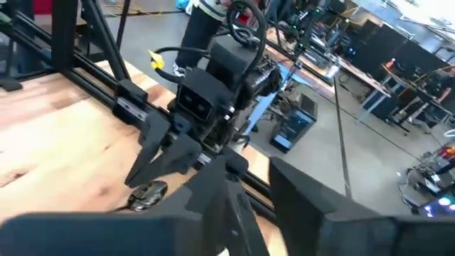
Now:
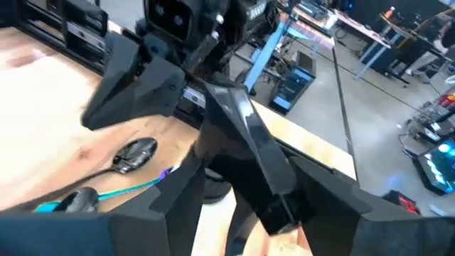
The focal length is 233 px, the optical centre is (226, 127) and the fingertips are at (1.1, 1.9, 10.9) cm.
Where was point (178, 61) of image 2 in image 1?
[196, 134]
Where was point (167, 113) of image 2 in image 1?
[183, 171]
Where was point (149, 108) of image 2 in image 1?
[171, 168]
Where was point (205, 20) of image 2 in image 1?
[221, 109]
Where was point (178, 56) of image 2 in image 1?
[197, 131]
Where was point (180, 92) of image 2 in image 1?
[196, 157]
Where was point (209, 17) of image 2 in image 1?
[224, 107]
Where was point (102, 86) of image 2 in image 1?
[140, 155]
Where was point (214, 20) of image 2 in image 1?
[227, 109]
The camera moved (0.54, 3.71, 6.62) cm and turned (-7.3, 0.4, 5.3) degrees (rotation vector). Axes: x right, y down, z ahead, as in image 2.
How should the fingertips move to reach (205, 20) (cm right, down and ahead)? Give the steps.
Same point in image 1: (221, 109)
Lens distortion: small
With the camera's turn undone = (221, 109) rotated by (7.3, -0.4, -5.3) degrees = (216, 79)
Parallax in y = 79 - 20 = 59 px
Pixels from centre = 79 - 127 = -48 px
Depth = (focal length · move down - pixels from centre · move ahead) / parallax = (233 · 3.71 - (-48) · 6.62) / 59 = (864.43 - (-317.76)) / 59 = 1182.19 / 59 = 20.0 cm
Right of the camera = (x - centre x) · depth / focal length = (205 - 226) · 20.0 / 233 = -1.8 cm
Down from the camera = (y - centre y) · depth / focal length = (20 - 127) · 20.0 / 233 = -9.2 cm
Offset = (right, down, depth) - fingertips = (-1.8, -9.2, 20.0) - (1.1, 1.9, 10.9) = (-2.9, -11.1, 9.1) cm
Is that point where the fingertips would close? no
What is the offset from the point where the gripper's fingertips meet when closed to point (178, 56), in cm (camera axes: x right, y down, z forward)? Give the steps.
Same point in image 1: (197, 131)
Lens distortion: small
With the camera's turn undone = (197, 131) rotated by (7.3, -0.4, -5.3) degrees = (194, 104)
Parallax in y = 104 - 56 = 48 px
Pixels from centre = 104 - 127 = -23 px
Depth = (focal length · move down - pixels from centre · move ahead) / parallax = (233 · 3.71 - (-23) · 6.62) / 48 = (864.43 - (-152.26)) / 48 = 1016.69 / 48 = 21.2 cm
Right of the camera = (x - centre x) · depth / focal length = (178 - 226) · 21.2 / 233 = -4.4 cm
Down from the camera = (y - centre y) · depth / focal length = (56 - 127) · 21.2 / 233 = -6.5 cm
Offset = (right, down, depth) - fingertips = (-4.4, -6.5, 21.2) - (1.1, 1.9, 10.9) = (-5.5, -8.4, 10.3) cm
Is that point where the fingertips would close? no
